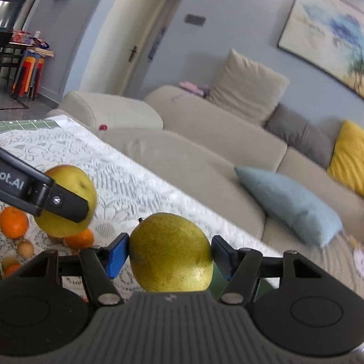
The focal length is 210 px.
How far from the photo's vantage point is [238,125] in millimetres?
1224

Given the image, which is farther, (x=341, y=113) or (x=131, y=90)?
(x=131, y=90)

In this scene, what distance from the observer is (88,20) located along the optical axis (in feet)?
5.37

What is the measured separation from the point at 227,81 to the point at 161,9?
2.27 m

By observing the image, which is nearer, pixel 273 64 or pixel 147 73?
pixel 273 64

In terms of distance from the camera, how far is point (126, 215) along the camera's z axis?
0.38m

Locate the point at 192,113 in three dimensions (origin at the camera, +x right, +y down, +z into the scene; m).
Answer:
(0.071, -0.431, 1.283)

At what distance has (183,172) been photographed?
0.70m

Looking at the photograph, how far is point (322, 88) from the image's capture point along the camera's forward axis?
109.0cm

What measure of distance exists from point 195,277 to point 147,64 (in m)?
3.07

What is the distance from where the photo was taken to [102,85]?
8.119 ft

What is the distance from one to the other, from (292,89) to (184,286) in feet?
4.85

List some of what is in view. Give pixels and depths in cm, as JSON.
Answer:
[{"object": "yellow-red fruit", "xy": [68, 182], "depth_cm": 14.1}, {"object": "green-yellow pear", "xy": [170, 252], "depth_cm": 11.6}]

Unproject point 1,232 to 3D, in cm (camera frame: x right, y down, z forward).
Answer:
(-25.2, 6.9, 20.7)

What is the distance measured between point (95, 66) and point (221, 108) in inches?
72.89

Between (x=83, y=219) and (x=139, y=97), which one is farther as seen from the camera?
(x=139, y=97)

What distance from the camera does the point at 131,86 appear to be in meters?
2.81

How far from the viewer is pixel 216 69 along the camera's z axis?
1.36 meters
